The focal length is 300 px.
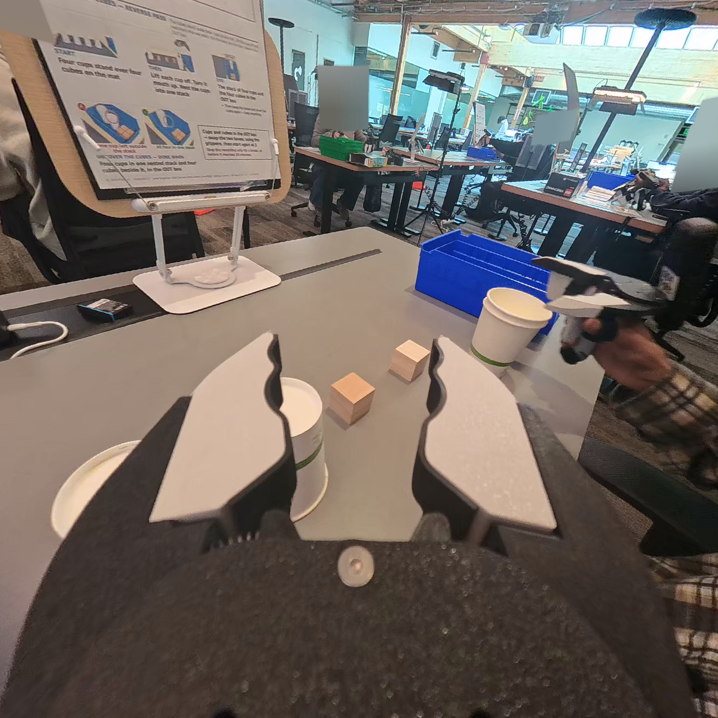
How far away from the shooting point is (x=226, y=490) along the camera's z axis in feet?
0.210

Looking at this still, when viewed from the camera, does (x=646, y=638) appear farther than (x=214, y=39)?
No

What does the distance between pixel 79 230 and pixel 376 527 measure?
4.431 ft

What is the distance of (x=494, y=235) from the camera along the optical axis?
3.938m

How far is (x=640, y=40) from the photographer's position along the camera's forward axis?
14.044ft

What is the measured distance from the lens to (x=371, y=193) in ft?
11.212

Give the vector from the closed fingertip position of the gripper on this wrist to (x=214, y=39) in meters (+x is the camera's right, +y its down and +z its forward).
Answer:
(-0.192, -0.419, 0.260)

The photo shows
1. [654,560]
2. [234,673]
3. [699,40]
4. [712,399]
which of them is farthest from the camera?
[699,40]

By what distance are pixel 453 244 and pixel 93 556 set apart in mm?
830

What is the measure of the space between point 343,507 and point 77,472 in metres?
0.204

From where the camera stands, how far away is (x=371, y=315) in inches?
22.70

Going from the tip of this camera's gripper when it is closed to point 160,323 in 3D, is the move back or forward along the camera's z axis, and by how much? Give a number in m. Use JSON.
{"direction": "forward", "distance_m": 0.319}

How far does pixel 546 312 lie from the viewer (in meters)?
0.418

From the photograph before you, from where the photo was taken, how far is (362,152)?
236.7 centimetres

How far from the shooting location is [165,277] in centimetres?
53.6

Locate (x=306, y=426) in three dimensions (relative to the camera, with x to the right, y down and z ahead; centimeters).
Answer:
(-3.9, 5.1, 22.4)

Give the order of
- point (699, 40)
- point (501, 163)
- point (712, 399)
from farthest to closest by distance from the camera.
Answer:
point (699, 40), point (501, 163), point (712, 399)

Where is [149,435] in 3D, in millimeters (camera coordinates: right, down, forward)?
(-53, 19, 76)

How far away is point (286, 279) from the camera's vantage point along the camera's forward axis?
0.635 m

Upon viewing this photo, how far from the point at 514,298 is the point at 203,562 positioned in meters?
0.483

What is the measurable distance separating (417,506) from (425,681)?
0.290 metres

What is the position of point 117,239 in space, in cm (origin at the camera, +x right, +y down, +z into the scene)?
(-89.3, -44.1, 111.3)

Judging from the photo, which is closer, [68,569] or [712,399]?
[68,569]

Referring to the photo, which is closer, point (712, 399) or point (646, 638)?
point (646, 638)

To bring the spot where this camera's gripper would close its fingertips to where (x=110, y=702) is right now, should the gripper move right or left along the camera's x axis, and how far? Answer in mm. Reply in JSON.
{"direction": "left", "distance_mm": 29}

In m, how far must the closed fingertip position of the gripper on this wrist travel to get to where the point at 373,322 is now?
0.418

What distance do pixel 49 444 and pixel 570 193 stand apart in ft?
6.915
